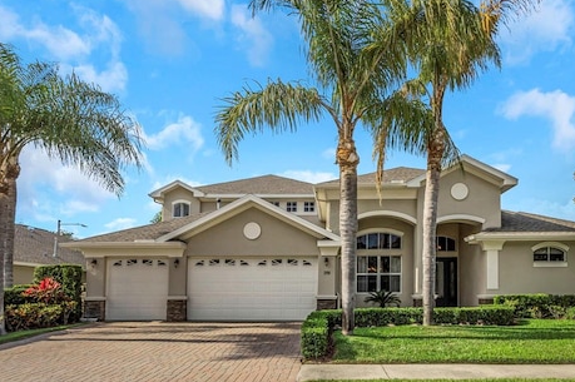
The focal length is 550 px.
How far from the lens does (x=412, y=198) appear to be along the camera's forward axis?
21068 mm

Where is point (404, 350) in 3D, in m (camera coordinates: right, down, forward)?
(2.33, 3.18, 11.10)

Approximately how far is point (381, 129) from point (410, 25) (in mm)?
2534

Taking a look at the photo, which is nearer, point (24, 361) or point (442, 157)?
point (24, 361)

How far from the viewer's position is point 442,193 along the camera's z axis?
21.0m

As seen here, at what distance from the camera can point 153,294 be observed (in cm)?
1928

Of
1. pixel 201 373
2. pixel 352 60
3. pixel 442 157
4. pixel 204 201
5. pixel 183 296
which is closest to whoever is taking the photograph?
pixel 201 373

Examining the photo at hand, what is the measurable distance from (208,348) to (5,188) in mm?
7690

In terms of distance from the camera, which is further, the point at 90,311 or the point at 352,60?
the point at 90,311

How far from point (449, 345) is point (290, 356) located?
3.34 metres

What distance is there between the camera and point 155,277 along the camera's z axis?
19377 millimetres

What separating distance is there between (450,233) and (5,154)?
16881 millimetres

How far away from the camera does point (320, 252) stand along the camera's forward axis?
18.9 m

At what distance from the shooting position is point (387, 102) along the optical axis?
42.6 ft

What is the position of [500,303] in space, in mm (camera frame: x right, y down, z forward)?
(7195, 3811, 18860)

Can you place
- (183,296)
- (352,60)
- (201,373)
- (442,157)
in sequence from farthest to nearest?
(183,296), (442,157), (352,60), (201,373)

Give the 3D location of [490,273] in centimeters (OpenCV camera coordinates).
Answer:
(716, 292, 1968)

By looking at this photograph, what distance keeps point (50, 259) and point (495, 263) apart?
21718mm

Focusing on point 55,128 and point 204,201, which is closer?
point 55,128

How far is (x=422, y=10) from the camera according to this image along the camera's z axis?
11.9 meters

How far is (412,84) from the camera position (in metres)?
14.8

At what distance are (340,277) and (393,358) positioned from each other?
913 centimetres

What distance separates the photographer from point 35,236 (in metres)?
31.7
